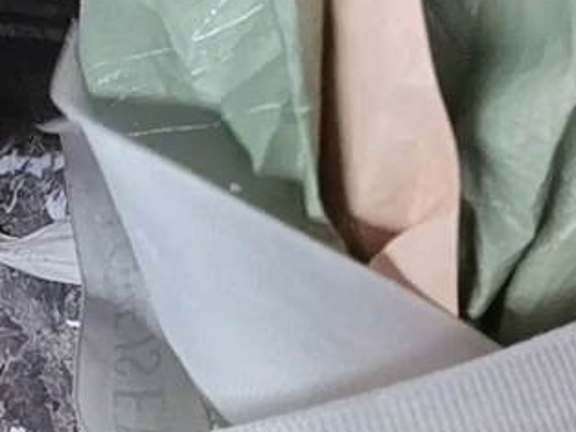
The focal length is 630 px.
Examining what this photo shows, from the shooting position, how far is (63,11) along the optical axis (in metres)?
0.11

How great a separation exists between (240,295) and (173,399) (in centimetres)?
3.8

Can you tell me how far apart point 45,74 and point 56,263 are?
0.232 ft

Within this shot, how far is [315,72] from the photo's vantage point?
6.5 cm

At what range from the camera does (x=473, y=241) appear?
6.1cm

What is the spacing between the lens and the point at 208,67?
0.265 ft

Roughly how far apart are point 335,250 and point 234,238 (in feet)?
0.04

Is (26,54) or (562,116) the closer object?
(562,116)

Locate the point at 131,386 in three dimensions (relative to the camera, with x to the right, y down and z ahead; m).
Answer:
(-0.026, 0.028, 0.098)

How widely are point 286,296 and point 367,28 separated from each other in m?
0.03

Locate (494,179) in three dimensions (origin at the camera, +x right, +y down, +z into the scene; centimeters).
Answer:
(2.0, -0.3, 5.9)

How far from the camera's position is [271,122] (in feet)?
0.23

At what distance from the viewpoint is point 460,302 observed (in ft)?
0.21

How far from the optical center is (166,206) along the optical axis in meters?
0.07

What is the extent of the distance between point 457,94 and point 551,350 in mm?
28

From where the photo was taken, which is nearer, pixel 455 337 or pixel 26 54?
pixel 455 337

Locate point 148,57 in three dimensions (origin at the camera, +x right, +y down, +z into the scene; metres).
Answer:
(-0.021, -0.023, 0.089)

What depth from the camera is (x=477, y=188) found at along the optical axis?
6.0cm

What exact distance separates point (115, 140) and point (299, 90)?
2.7 centimetres

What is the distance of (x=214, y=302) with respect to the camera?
68mm
